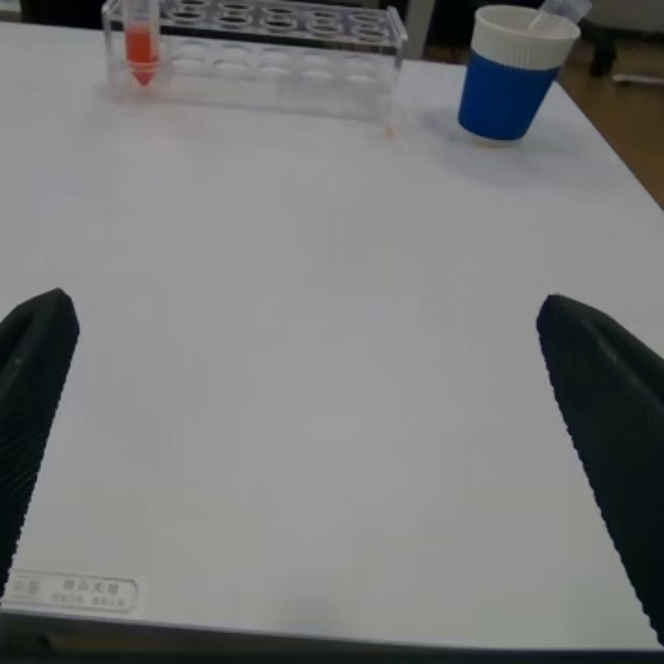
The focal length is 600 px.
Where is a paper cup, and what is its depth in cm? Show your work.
Pixel: (519, 56)
Edge pixels: (468, 66), (552, 81)
Span in pixels = √((552 − 468)² + (81 − 66)²) = 85 px
True span ≈ 6.4 cm
Distance = focal length × true span ÷ span in pixels = 600 × 6.4 ÷ 85 = 45.2 cm
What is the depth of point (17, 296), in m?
0.32
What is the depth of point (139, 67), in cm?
49.6
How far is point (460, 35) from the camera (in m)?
2.91
